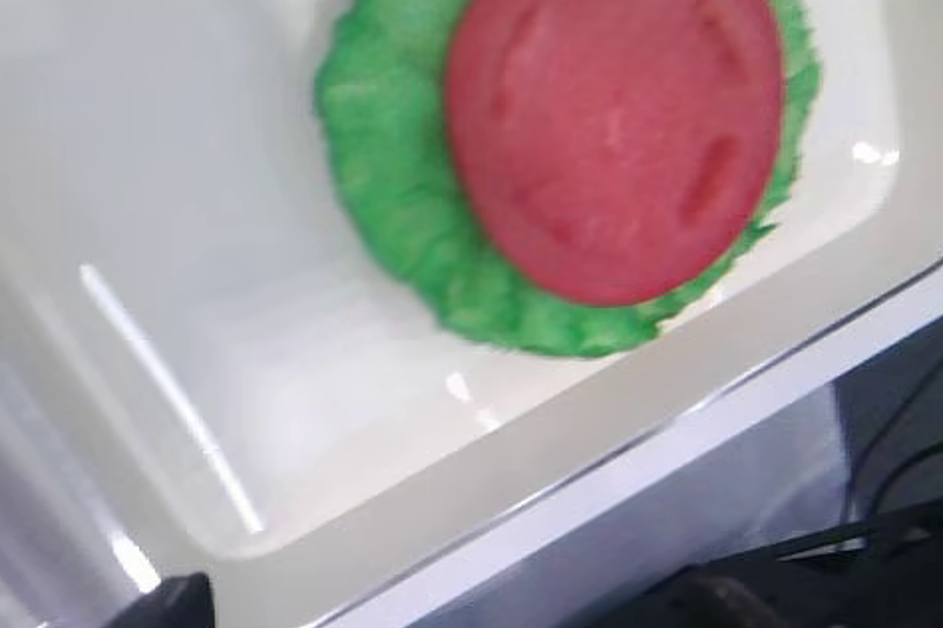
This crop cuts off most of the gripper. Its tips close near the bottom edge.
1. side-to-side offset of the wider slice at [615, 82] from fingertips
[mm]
35mm right.
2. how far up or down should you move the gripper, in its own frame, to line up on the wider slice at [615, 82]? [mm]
The gripper should go 56mm up.
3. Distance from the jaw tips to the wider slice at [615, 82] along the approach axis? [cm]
Something like 10.4cm.
